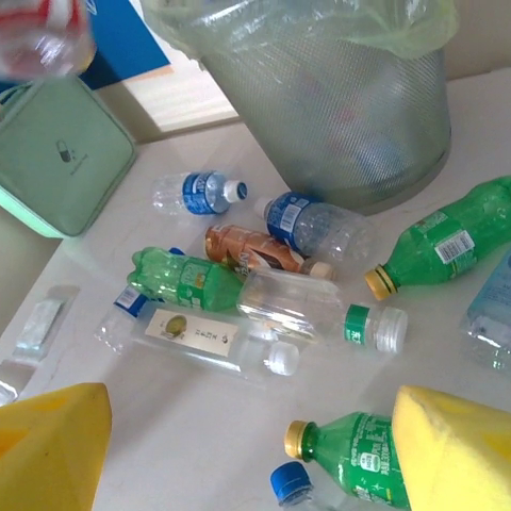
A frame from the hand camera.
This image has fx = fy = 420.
Input: How far apart sideways are the gripper tips and the green bottle at <360, 459>, and in what direction?
Output: 3.1 inches to the right.
Input: Approach-axis distance from fingertips to the green bottle at <360, 459>, please.
Output: 5.2 inches.
